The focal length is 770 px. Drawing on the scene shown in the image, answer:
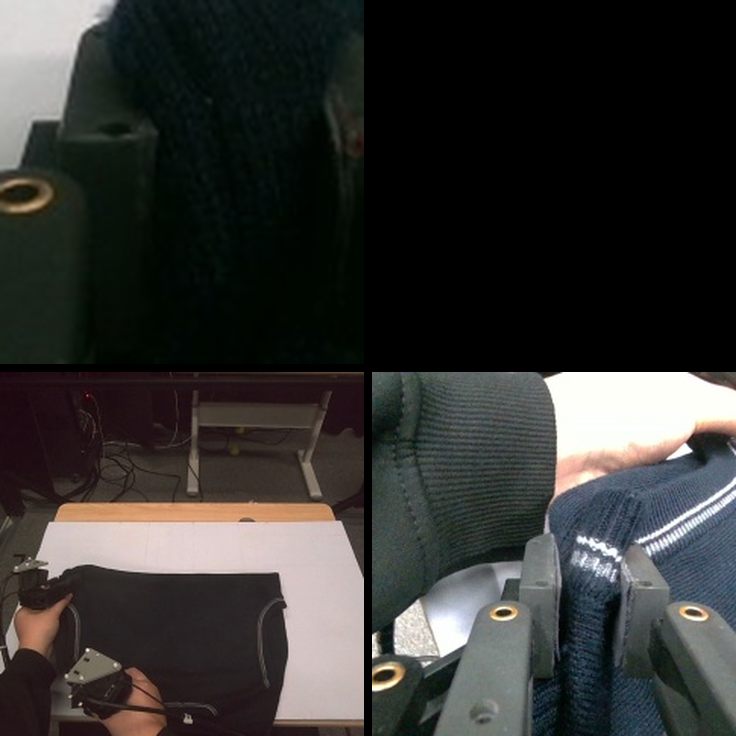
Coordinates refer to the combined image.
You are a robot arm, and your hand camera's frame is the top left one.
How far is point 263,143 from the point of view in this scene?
0.092 metres

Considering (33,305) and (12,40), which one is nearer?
(33,305)

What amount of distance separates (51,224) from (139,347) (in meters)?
0.025

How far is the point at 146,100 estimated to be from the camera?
0.093m

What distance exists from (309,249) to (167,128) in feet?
0.074

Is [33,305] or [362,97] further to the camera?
[362,97]

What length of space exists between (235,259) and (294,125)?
0.059ft

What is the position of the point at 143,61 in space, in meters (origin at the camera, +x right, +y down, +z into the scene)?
(-0.005, -0.015, 0.095)

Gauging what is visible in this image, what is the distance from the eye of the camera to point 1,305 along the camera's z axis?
63 millimetres

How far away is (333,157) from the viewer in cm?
8.7

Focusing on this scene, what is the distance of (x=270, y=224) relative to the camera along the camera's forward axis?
9.1cm

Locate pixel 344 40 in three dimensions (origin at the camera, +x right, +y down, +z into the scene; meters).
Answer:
(0.023, -0.020, 0.106)

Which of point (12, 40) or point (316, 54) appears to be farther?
point (12, 40)

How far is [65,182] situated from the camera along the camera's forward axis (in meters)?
0.080

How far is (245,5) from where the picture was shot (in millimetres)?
97

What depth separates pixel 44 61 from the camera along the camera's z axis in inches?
6.60
